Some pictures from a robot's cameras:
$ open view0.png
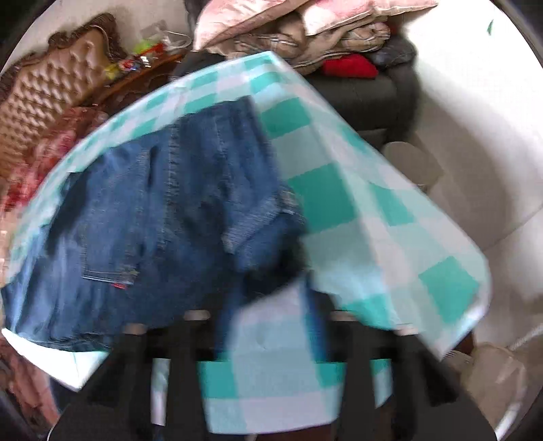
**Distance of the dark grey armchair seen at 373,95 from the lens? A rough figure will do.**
Its depth is about 53 centimetres.

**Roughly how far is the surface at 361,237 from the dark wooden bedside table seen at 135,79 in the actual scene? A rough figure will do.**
117 centimetres

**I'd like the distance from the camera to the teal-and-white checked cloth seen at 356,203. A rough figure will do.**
It's roughly 15 centimetres from the lens.

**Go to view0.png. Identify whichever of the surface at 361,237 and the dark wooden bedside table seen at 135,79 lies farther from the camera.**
The dark wooden bedside table seen at 135,79 is the more distant one.

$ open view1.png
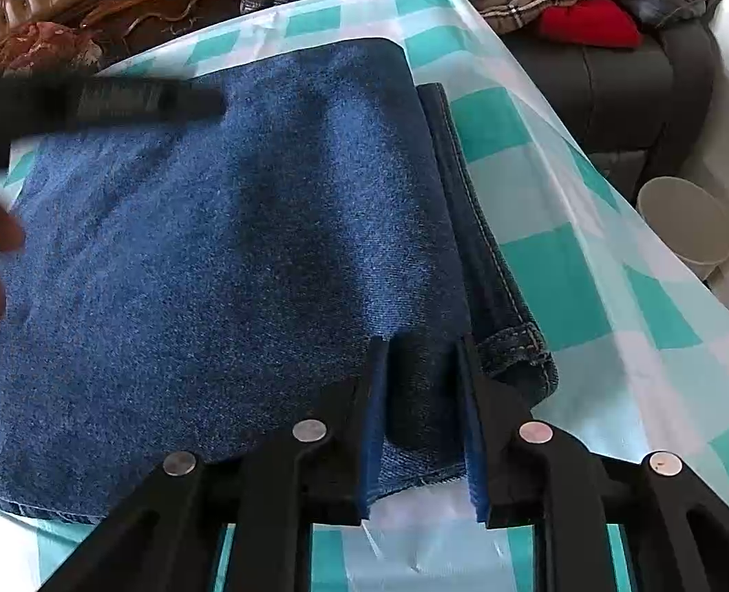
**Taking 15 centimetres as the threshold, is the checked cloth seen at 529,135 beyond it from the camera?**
Yep.

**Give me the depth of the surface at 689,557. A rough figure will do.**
4 centimetres from the camera.

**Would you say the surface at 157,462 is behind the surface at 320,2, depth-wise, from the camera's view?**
Nope.

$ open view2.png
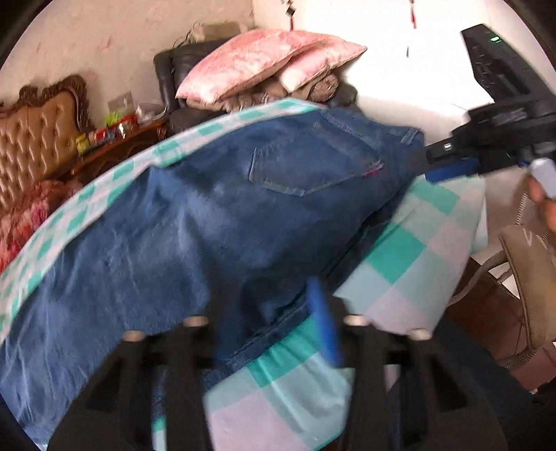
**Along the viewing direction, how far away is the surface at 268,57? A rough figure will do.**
It's about 61 centimetres away.

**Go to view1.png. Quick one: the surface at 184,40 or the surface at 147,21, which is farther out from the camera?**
I'd go with the surface at 147,21.

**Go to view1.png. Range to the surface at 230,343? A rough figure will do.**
The camera is 14 centimetres from the surface at 230,343.

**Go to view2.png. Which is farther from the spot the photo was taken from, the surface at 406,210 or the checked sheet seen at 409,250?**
The surface at 406,210 sits farther back.

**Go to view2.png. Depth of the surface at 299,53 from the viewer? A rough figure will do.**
Its depth is about 67 centimetres.

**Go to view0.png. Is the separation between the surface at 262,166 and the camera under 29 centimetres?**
Yep.

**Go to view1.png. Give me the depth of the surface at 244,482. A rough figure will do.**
Around 7 centimetres.

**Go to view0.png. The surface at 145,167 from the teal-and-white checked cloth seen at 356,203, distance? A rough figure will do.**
My estimate is 19 centimetres.

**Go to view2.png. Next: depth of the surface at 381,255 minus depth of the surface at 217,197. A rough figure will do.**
-5 centimetres.

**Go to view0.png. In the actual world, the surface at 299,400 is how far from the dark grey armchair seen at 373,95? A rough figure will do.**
Straight line: 75 centimetres.

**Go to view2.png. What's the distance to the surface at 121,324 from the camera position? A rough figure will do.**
That's 12 centimetres.

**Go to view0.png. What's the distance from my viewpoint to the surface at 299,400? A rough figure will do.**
Approximately 10 centimetres.

